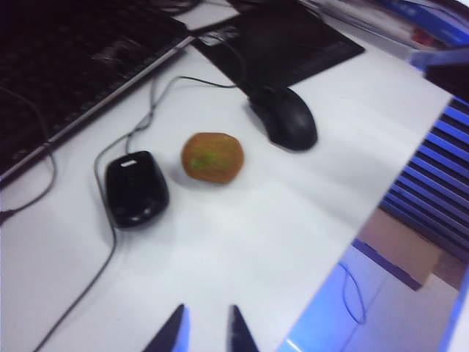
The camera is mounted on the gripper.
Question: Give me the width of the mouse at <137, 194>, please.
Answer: 2.3 inches, roughly.

